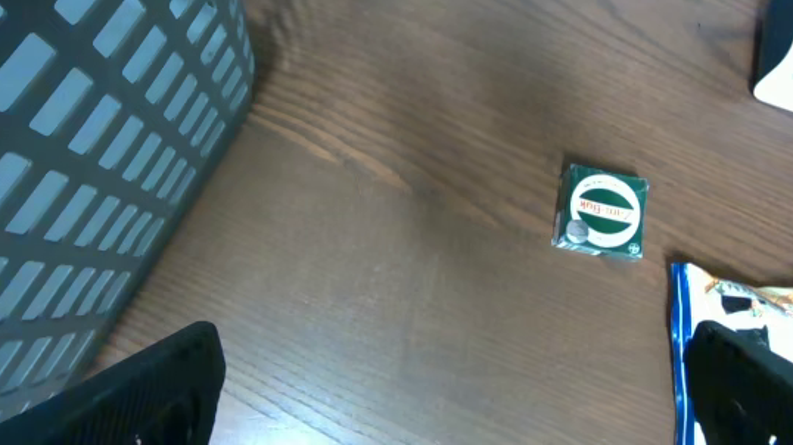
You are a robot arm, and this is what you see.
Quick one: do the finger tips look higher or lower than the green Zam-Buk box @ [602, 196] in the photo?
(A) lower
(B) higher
A
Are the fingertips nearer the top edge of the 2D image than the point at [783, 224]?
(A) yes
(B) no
B
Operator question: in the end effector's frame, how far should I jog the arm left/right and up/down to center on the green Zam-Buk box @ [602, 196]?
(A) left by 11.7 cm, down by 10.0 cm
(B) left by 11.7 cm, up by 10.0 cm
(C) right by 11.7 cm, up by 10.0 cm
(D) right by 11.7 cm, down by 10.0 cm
D
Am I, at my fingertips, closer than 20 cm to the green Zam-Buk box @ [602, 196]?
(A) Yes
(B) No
B
